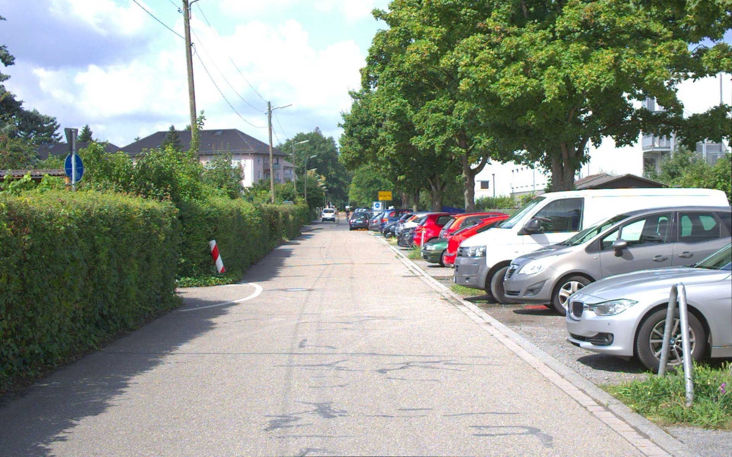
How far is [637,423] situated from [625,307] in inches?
118

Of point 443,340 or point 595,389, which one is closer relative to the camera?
point 595,389

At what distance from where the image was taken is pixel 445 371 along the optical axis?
499 inches

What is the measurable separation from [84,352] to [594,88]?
37.0ft

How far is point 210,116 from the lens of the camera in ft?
98.2

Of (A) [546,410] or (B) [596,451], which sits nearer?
(B) [596,451]

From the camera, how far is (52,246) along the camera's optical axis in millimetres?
11996

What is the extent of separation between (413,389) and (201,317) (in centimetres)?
841

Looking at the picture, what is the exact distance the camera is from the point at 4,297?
1031 centimetres

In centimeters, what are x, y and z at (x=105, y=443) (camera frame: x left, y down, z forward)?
(171, 145, 866)

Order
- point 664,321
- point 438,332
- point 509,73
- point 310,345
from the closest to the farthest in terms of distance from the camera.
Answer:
1. point 664,321
2. point 310,345
3. point 438,332
4. point 509,73

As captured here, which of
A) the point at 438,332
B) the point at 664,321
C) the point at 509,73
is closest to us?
the point at 664,321

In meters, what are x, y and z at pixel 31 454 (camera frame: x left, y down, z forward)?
(2.09, 1.44, 8.21)

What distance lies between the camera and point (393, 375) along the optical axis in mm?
12260

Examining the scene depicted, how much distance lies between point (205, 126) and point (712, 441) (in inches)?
1082

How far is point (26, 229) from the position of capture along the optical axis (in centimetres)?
1158

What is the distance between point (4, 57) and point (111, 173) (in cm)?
3568

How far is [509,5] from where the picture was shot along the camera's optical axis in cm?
2321

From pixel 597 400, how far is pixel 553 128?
13.7 meters

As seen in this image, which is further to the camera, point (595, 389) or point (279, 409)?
point (595, 389)

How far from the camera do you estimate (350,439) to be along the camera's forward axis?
29.2 ft

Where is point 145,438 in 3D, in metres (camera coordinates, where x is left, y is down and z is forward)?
(1.48, 1.45, 8.86)

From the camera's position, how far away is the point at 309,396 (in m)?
11.0
